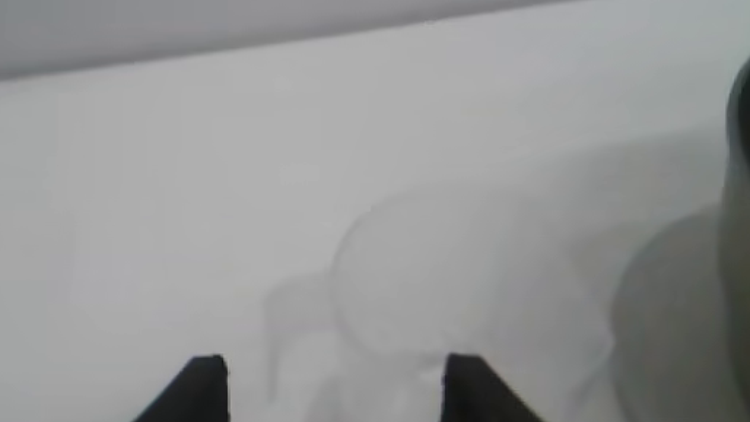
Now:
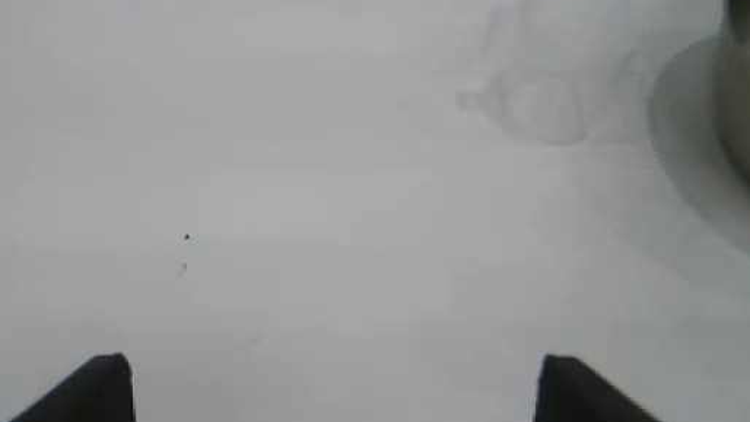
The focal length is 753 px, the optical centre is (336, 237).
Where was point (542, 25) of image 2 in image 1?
[387, 282]
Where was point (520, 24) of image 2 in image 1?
[350, 286]
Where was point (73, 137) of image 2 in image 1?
out of view
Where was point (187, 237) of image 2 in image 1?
out of view
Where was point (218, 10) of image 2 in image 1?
out of view
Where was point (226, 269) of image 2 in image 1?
out of view
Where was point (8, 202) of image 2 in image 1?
out of view
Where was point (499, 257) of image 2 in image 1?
out of view
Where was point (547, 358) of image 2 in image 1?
on the gripper
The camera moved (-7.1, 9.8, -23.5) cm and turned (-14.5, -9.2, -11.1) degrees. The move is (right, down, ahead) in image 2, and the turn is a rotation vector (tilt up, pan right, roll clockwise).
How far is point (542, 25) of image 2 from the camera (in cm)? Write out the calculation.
In image 1: (387, 282)
Lens distortion: small
Without the rotation = (387, 282) rotated by (14.5, 9.2, 11.1) degrees = (521, 111)
Parallax in y = 111 - 25 = 86 px
Pixels from centre = 111 - 237 = -126 px
Depth = (focal length * move down - pixels from centre * move ahead) / parallax = (753 * 9.8 - (-126) * (-23.5)) / 86 = (7379.4 - 2961) / 86 = 4418.4 / 86 = 51.4 cm
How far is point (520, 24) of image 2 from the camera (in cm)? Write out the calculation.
In image 1: (350, 286)
Lens distortion: small
Without the rotation = (350, 286) rotated by (14.5, 9.2, 11.1) degrees = (482, 108)
Parallax in y = 108 - 24 = 84 px
Pixels from centre = 108 - 237 = -129 px
Depth = (focal length * move down - pixels from centre * move ahead) / parallax = (753 * 9.8 - (-129) * (-23.5)) / 84 = (7379.4 - 3031.5) / 84 = 4347.9 / 84 = 51.8 cm
